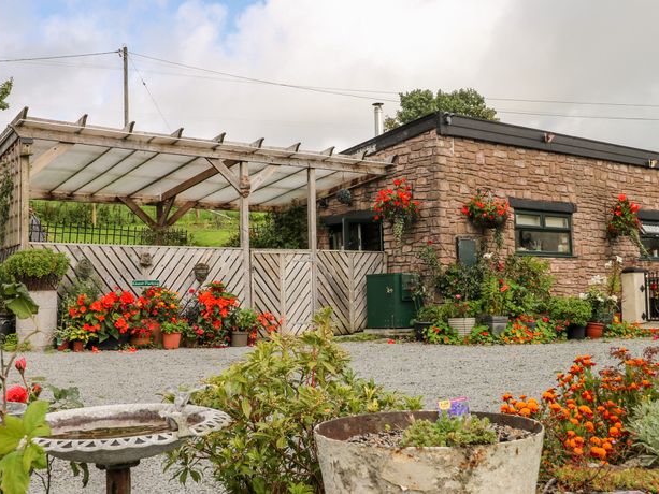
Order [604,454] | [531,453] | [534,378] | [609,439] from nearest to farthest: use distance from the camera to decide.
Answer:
[531,453] → [604,454] → [609,439] → [534,378]

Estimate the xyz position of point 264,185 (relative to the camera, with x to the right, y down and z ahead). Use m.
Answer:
(-1.25, -1.21, 13.78)

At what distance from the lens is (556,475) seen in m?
3.19

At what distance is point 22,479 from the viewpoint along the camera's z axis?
1.24m

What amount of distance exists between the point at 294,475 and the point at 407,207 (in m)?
9.40

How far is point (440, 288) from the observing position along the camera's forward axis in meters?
11.6

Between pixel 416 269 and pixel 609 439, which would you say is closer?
pixel 609 439

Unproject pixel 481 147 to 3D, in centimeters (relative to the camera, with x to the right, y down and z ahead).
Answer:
(271, -178, 1241)

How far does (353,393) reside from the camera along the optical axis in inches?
111

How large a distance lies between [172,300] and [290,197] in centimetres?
532

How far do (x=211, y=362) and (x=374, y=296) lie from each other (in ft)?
14.9

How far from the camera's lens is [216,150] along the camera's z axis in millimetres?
11203

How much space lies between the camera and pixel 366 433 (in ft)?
8.35

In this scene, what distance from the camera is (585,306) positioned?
11.4 meters

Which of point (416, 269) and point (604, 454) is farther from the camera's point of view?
point (416, 269)

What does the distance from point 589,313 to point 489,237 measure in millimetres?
2132

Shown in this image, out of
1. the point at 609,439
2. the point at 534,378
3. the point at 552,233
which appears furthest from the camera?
the point at 552,233

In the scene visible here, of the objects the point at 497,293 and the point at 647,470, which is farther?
the point at 497,293

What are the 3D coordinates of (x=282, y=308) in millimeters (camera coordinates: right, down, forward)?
(-782, 1028, 11742)

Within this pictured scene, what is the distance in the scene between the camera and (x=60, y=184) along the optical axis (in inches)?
531

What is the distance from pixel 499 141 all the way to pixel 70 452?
1149cm

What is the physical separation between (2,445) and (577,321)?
1109 centimetres

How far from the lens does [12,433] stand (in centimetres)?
129
